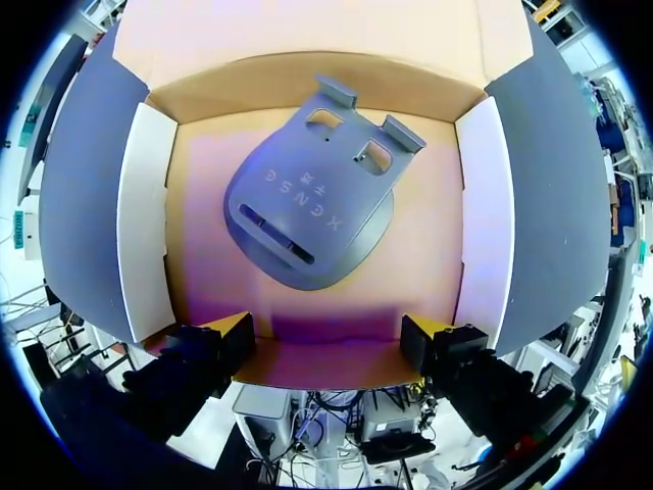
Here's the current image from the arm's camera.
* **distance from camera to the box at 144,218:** 9.3 centimeters
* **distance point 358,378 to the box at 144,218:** 14.5 centimeters
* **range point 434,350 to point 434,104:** 12.3 centimeters
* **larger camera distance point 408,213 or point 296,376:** Point 408,213
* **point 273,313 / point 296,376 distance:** 3.7 centimeters
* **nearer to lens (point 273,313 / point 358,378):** Point 358,378
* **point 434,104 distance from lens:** 9.3 centimeters
